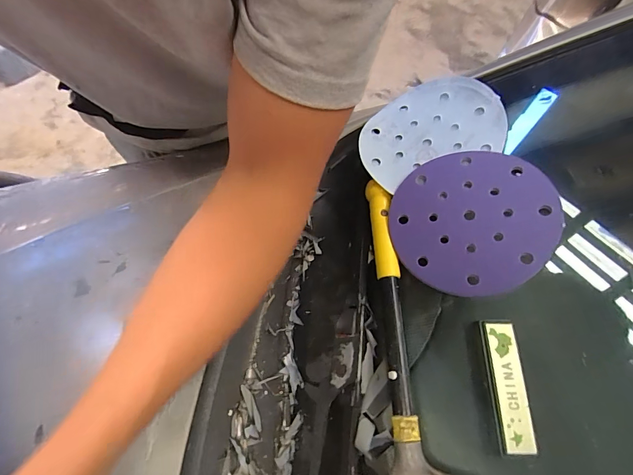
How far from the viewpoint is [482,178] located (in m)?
0.341

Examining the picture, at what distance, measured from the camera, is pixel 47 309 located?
0.360 m

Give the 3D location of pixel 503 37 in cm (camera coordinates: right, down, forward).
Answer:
(84.0, -89.7, 161.8)

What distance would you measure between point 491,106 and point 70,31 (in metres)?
0.375

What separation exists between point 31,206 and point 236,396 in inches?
13.75

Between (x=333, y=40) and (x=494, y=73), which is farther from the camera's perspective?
(x=494, y=73)

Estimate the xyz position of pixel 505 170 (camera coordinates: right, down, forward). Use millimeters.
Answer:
(177, -63, 335)

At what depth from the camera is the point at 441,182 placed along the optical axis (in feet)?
1.164

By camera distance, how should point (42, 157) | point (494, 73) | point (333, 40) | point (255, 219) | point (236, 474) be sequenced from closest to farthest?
point (333, 40) → point (255, 219) → point (236, 474) → point (494, 73) → point (42, 157)

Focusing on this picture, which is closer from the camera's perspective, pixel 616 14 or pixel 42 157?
pixel 616 14

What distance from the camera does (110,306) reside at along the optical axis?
0.362m

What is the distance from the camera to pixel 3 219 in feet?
1.435

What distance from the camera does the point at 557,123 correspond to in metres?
0.584

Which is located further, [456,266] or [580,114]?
[580,114]

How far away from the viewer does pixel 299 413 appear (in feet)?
1.186

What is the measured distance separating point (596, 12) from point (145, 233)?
2.032ft

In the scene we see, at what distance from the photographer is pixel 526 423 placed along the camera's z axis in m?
0.312

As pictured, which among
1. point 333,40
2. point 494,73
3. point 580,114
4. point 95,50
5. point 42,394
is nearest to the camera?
point 333,40

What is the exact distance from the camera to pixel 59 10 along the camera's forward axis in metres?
0.251

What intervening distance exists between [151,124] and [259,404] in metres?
0.361

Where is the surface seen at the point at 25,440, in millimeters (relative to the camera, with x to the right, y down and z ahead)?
(-253, 177, 308)

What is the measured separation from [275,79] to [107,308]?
29.0 cm

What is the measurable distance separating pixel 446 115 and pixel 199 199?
11.34 inches
